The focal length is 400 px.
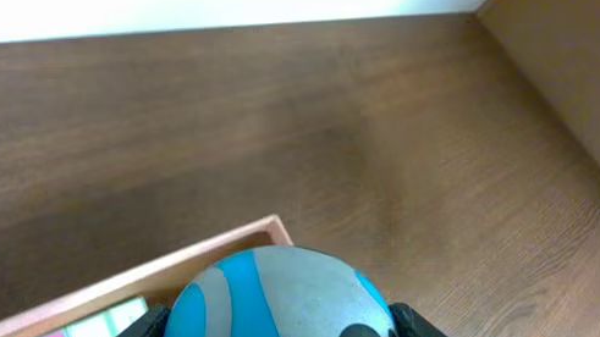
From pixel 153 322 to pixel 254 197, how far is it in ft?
0.836

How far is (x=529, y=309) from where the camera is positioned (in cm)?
43.0

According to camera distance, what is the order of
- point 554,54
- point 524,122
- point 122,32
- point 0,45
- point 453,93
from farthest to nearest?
point 554,54
point 524,122
point 453,93
point 122,32
point 0,45

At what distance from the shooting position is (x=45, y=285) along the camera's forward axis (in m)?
0.231

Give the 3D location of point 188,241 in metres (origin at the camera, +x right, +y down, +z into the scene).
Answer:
(-0.082, 0.054, 0.288)

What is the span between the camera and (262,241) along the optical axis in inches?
8.65

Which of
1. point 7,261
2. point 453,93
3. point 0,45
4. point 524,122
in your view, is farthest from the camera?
point 524,122

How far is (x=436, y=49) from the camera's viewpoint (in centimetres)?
63.7

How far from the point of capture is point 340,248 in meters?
0.351

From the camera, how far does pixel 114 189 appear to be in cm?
28.0

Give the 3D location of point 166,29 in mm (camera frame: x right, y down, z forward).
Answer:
(-129, -134, 382)

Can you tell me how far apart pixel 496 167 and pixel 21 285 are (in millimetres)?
541

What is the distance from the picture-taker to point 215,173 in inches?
12.93

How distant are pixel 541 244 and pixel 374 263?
0.903 feet

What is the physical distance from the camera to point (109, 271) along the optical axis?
0.252 meters

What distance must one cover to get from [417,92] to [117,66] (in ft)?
1.238

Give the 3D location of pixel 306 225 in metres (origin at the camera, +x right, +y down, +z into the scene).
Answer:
(0.005, 0.050, 0.345)

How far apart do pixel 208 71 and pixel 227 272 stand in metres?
0.329

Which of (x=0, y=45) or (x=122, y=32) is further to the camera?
(x=122, y=32)

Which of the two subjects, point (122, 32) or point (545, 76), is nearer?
point (122, 32)

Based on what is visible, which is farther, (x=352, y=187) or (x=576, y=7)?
(x=576, y=7)

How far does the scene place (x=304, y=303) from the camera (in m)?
0.076

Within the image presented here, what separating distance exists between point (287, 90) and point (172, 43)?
0.403 feet
